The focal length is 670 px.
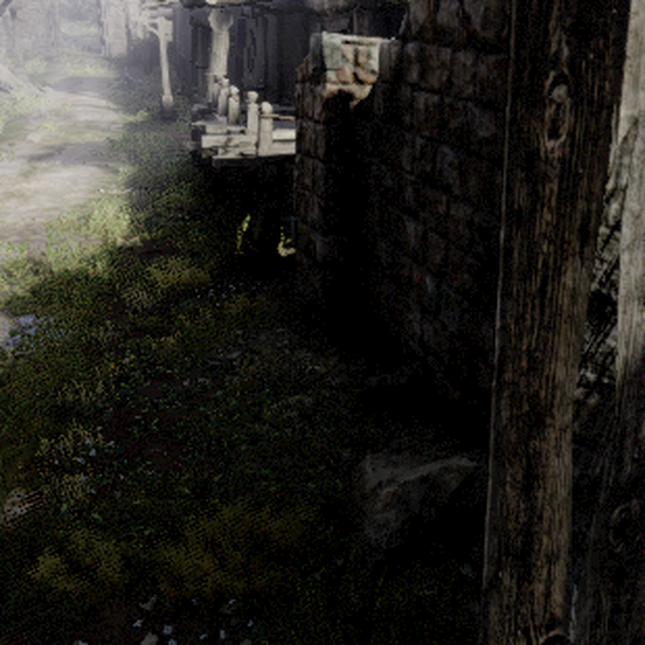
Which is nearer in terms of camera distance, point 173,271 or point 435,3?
point 435,3

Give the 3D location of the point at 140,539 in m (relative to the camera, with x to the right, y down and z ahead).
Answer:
(-1.22, 1.49, 5.23)

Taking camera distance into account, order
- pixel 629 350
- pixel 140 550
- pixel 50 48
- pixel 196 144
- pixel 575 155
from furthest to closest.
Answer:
pixel 50 48, pixel 196 144, pixel 140 550, pixel 629 350, pixel 575 155

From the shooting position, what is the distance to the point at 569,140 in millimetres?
984

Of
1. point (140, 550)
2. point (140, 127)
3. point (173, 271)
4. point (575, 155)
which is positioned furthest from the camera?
point (140, 127)

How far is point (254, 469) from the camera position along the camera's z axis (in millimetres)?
6048

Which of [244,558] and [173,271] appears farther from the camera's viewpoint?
[173,271]

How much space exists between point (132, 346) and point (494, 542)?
753cm

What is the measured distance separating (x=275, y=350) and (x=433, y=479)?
3.50 meters

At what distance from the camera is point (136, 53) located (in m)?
57.4

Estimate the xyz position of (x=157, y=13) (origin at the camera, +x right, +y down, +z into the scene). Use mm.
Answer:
(-13046, -25031, 54202)

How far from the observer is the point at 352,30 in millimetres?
12632

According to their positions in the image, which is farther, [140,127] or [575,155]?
[140,127]

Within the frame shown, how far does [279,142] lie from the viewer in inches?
492

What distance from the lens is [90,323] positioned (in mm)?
9048

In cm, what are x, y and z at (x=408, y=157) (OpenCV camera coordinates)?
(85, -161, 628)

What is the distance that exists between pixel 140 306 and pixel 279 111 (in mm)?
6910

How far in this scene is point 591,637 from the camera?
4.12ft

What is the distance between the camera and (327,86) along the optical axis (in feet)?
23.9

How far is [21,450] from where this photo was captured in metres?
6.33

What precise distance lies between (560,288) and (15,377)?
22.2ft

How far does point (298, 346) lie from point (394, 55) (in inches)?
146

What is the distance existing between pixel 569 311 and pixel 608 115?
331 millimetres
